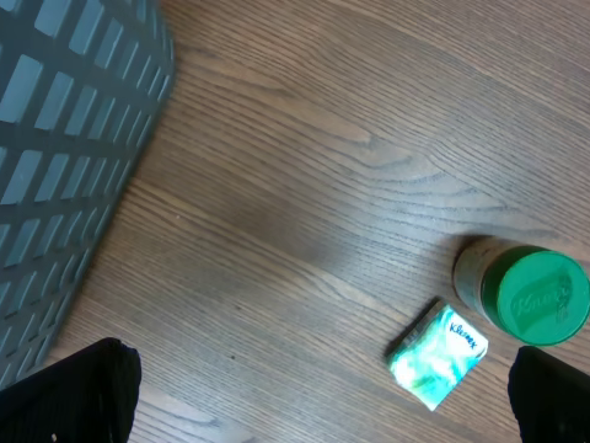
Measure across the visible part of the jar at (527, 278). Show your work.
Physical size ≈ 6.0 cm
Edges: (502, 328), (543, 248)
Size in pixels = √((543 - 502)² + (328 - 248)²) = 90 px
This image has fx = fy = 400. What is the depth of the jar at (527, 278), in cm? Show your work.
Distance = focal length · physical size / size in pixels = 400 · 6.0 / 90 = 26.7 cm
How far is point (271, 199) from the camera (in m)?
0.340
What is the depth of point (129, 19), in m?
0.202
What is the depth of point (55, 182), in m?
0.204
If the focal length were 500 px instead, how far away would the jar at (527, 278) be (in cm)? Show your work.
Distance = focal length · physical size / size in pixels = 500 · 6.0 / 90 = 33.3 cm
